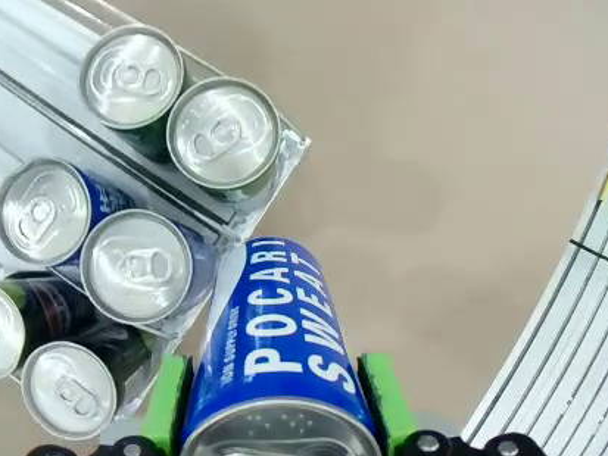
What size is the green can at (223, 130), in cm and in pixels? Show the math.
Real size ~ 5.4 cm
Edge pixels: (216, 194), (230, 79)
Apparent size = sqrt((230 - 216)**2 + (194 - 79)**2) = 116 px
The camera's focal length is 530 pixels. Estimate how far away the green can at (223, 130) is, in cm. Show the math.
Depth = focal length * real size / apparent size = 530 * 5.4 / 116 = 24.7 cm
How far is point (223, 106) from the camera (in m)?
0.239
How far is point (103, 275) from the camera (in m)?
0.229
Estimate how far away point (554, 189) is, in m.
0.387
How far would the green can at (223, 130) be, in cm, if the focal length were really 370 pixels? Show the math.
Depth = focal length * real size / apparent size = 370 * 5.4 / 116 = 17.2 cm
